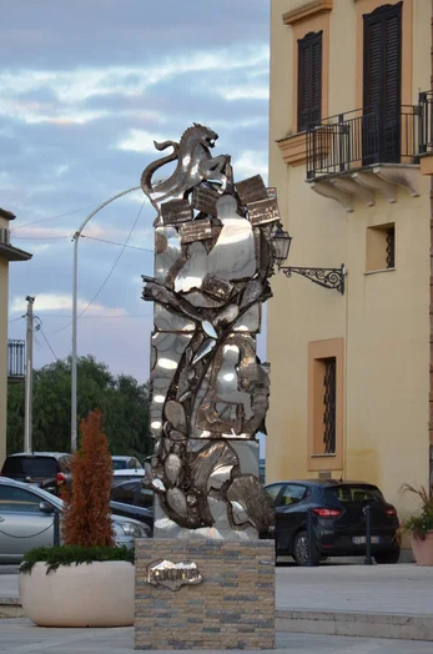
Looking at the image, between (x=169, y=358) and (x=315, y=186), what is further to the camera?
(x=315, y=186)

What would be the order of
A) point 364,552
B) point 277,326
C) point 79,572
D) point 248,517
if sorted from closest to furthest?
point 248,517 < point 79,572 < point 364,552 < point 277,326

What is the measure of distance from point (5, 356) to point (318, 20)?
79.8ft

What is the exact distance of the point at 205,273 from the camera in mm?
13630

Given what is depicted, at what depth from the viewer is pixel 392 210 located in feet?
97.9

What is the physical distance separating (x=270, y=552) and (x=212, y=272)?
2.27m

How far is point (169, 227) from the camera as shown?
13828mm

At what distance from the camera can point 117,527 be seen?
81.7 ft

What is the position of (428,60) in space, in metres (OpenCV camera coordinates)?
(3.63, -4.55, 29.03)

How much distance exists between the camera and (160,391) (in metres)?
13.7

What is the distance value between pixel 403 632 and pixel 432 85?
51.0 feet

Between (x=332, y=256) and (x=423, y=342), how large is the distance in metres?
3.28

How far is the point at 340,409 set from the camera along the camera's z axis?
31039mm

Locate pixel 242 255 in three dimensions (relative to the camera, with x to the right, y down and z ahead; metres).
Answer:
(0.21, -0.58, 13.62)

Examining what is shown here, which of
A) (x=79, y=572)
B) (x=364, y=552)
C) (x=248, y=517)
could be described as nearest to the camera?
(x=248, y=517)

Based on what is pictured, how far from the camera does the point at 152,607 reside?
43.1 feet

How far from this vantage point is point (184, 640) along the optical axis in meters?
13.1

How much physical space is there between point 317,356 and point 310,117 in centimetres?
455

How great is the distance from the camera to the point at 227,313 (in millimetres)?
13539

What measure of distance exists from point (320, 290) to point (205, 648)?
62.6 feet

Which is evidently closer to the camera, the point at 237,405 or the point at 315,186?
the point at 237,405

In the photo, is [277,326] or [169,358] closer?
[169,358]

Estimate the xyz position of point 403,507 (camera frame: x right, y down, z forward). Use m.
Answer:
(3.20, 3.08, 29.07)
